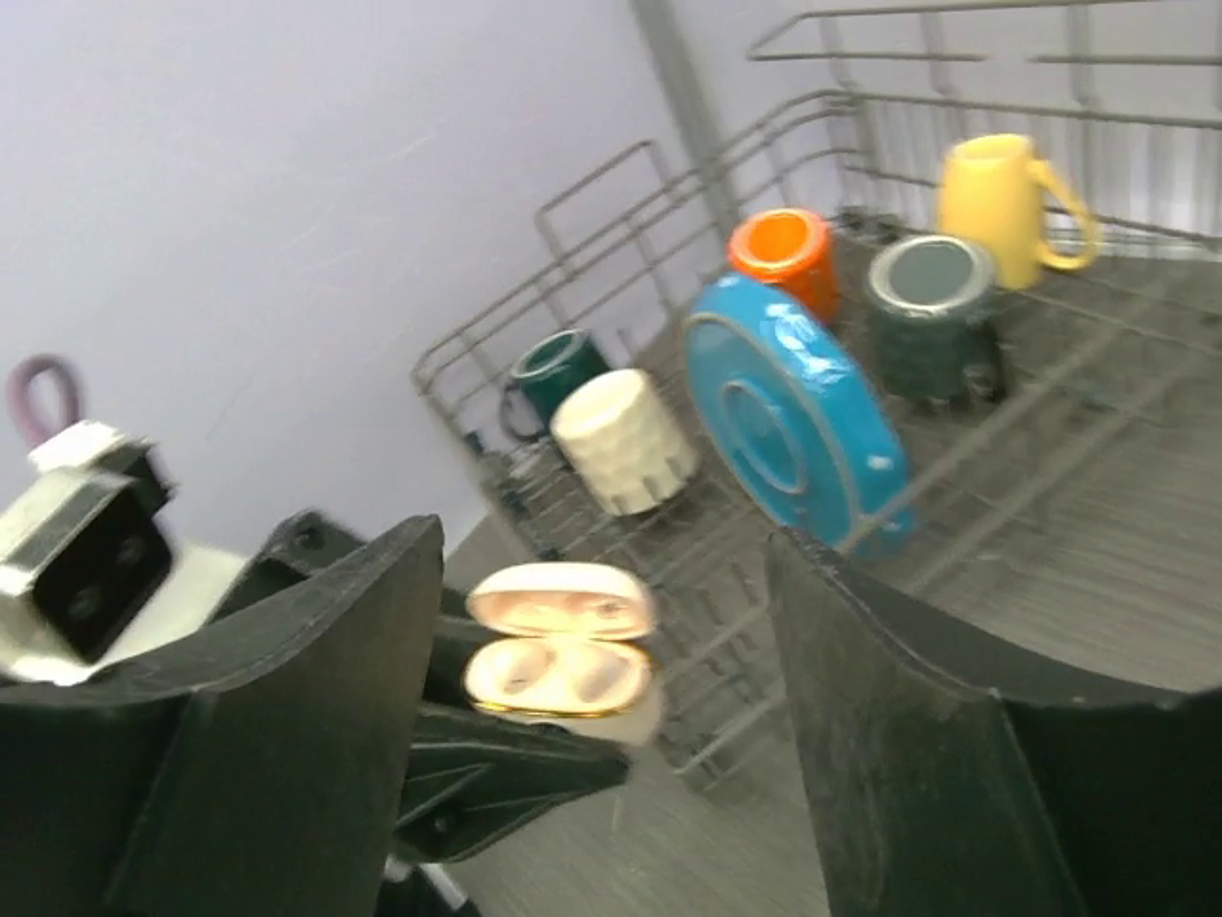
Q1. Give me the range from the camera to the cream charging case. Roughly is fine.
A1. About 200 mm.

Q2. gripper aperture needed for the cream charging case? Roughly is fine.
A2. About 48 mm.

